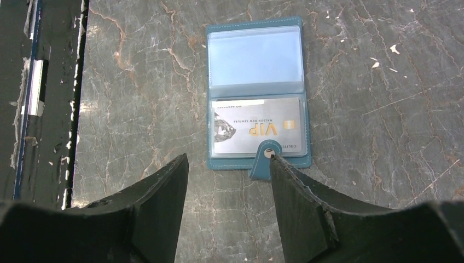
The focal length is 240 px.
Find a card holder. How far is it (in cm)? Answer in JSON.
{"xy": [253, 49], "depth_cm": 24.3}
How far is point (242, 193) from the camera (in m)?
0.239
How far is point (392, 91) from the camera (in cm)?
23.5
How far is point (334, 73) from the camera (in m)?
0.245
